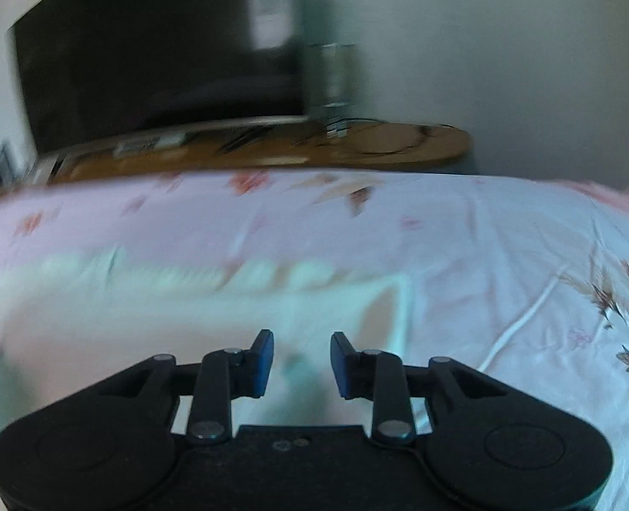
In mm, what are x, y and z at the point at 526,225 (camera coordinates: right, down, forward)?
(245, -35, 309)

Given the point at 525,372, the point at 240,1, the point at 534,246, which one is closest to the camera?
the point at 525,372

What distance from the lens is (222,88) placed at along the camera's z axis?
77.5 cm

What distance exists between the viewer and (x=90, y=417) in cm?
4.9

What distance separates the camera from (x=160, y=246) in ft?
1.003

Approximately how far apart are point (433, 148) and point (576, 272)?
2.064 feet

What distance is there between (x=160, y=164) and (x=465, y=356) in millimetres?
903

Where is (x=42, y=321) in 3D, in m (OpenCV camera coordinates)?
(-0.247, 0.059, 0.206)

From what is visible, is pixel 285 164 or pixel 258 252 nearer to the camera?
pixel 258 252

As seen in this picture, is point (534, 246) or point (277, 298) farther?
point (534, 246)

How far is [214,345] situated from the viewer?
19.5 cm

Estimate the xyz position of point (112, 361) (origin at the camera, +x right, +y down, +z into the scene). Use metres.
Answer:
(-0.140, 0.073, 0.181)

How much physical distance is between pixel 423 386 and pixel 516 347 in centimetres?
15.0

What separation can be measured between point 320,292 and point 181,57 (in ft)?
2.820

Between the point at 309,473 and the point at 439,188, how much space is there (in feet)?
1.299

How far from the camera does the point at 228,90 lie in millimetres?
778

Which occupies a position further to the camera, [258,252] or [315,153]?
[315,153]

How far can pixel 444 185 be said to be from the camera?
393 mm

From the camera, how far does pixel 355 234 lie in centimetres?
30.7

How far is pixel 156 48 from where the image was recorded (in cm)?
70.2

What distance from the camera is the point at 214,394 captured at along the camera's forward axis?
68 mm

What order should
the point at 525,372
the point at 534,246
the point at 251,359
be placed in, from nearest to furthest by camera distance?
the point at 251,359, the point at 525,372, the point at 534,246

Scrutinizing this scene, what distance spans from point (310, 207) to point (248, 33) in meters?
0.639
